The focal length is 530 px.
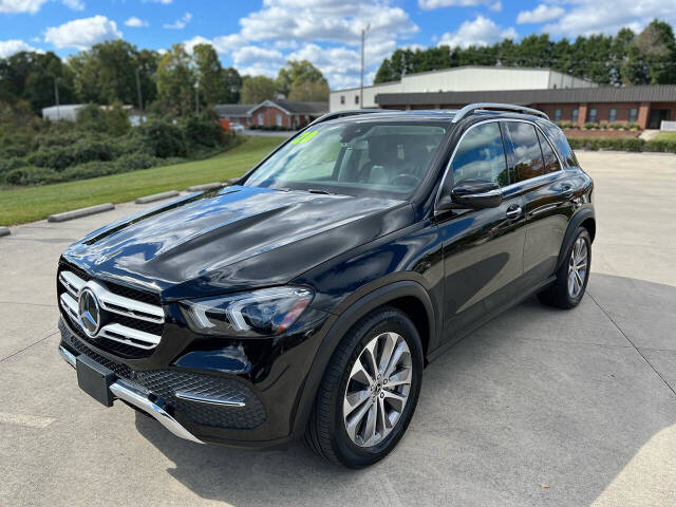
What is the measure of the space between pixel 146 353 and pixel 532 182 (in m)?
3.15

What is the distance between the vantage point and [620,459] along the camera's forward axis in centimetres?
287

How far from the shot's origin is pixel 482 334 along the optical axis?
14.9 feet

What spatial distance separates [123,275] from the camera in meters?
2.48

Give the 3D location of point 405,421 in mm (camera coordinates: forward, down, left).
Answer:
(2963, 933, -372)

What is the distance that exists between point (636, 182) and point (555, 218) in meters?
15.0

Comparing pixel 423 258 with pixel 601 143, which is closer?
pixel 423 258

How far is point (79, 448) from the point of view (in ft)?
9.64

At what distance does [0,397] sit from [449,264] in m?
2.99

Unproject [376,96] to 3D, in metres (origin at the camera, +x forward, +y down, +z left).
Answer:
(59.66, -17.50, -4.30)

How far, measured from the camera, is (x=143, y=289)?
7.76 feet

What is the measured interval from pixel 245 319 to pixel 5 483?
1595 mm

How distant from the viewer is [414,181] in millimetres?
3268

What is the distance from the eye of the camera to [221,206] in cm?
334

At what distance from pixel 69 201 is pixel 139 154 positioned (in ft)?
86.1

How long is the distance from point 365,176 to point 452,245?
0.79 meters

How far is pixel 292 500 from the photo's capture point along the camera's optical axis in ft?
8.37

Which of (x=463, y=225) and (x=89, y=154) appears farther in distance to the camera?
(x=89, y=154)

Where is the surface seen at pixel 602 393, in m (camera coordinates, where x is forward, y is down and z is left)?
(3.57, 0.94, -1.77)

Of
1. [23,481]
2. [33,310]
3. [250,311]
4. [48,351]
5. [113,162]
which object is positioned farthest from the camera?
[113,162]

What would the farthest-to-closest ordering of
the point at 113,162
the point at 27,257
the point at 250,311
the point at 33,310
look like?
1. the point at 113,162
2. the point at 27,257
3. the point at 33,310
4. the point at 250,311

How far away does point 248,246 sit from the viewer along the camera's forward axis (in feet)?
8.51
